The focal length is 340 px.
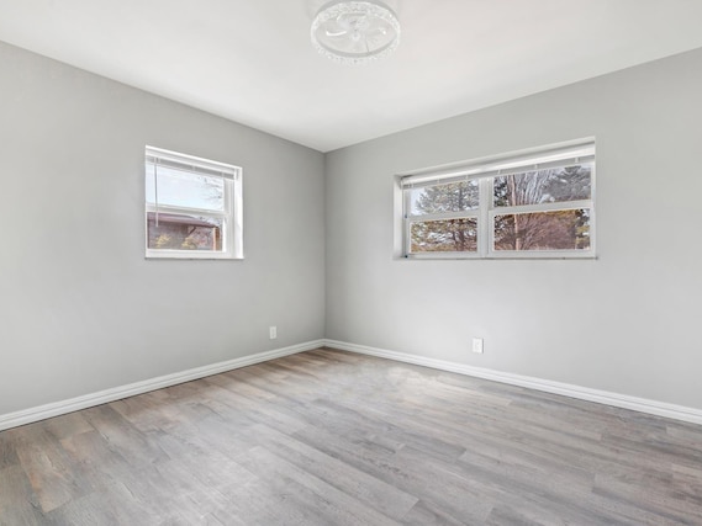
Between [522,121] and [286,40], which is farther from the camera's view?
[522,121]

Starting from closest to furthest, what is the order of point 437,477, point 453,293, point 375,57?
point 437,477 < point 375,57 < point 453,293

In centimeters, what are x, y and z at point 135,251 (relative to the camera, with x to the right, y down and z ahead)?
(-170, -9, 272)

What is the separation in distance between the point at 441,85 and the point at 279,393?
9.07 ft

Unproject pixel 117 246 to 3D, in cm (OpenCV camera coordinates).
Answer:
(-178, -12, 263)

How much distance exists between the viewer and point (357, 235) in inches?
157

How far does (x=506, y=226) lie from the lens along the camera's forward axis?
3.06 meters

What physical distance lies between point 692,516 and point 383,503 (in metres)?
1.27

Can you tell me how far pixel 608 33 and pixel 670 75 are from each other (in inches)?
25.5

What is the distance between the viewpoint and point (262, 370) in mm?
3335

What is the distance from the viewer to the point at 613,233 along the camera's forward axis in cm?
245

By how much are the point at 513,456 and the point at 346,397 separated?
1.24m

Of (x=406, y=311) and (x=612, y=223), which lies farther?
(x=406, y=311)

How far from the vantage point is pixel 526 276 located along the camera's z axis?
2832mm

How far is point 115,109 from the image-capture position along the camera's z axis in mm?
2625

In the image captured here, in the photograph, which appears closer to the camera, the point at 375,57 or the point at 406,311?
the point at 375,57

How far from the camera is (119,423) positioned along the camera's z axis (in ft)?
7.33

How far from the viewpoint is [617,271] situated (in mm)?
2434

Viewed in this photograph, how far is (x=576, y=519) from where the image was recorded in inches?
53.5

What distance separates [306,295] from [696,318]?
3416mm

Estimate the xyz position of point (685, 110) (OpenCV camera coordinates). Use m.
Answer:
(2.23, -1.02, 2.21)

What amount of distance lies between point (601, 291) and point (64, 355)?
388cm

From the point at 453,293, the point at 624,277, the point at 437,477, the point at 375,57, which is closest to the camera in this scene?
the point at 437,477
